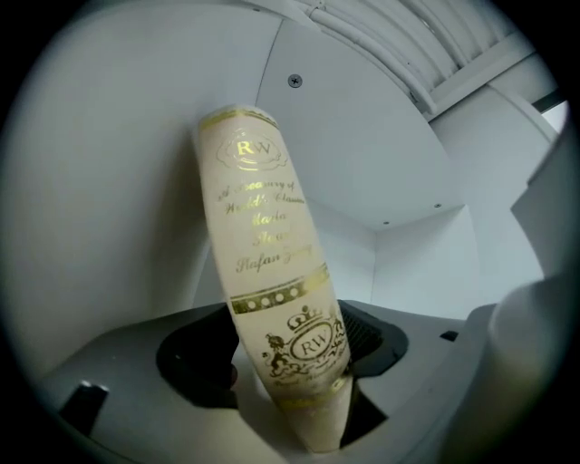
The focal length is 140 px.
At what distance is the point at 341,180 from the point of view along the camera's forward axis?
22.1cm

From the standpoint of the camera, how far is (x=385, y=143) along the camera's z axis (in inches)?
5.33

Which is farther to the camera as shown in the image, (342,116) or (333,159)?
(333,159)

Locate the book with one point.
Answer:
[263,246]

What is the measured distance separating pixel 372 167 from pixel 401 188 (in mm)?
72

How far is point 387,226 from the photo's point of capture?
0.312 m

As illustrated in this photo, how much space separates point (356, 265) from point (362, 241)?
6.8cm

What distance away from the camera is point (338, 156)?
17.7cm

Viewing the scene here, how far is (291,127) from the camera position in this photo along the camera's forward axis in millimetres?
152

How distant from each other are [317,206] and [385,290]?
0.862 feet

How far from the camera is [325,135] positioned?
152mm

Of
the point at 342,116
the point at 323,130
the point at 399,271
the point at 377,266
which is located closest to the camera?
the point at 342,116

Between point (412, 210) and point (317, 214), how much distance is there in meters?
0.208

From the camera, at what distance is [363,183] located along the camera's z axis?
0.694ft

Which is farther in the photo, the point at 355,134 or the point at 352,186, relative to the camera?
the point at 352,186

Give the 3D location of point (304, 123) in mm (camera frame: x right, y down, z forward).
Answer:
(17, -136, 144)

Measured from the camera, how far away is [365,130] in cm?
12.9

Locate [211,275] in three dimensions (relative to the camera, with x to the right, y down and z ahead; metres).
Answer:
(-0.116, 0.065, 0.181)
